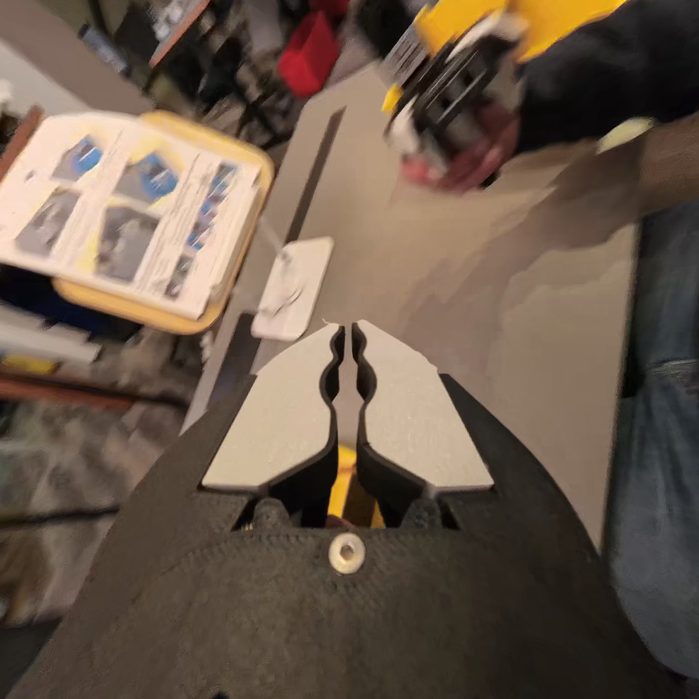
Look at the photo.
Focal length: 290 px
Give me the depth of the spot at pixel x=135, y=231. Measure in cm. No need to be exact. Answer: 45
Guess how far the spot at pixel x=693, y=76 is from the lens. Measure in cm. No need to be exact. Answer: 27
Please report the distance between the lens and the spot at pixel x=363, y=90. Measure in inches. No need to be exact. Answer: 28
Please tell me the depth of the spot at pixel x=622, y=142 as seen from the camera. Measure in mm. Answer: 358
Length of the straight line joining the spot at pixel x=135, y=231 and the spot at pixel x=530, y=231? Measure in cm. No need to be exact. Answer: 57
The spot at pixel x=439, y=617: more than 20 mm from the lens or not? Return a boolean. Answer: true
